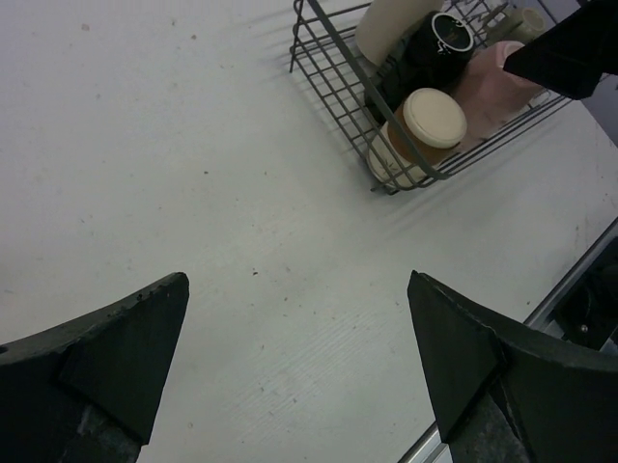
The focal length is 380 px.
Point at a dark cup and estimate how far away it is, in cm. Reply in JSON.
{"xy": [430, 58], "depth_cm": 35.4}
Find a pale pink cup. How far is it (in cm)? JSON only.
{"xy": [492, 95], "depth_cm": 38.3}
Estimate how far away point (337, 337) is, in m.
0.37
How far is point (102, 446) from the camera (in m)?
0.10
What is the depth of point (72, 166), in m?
0.34
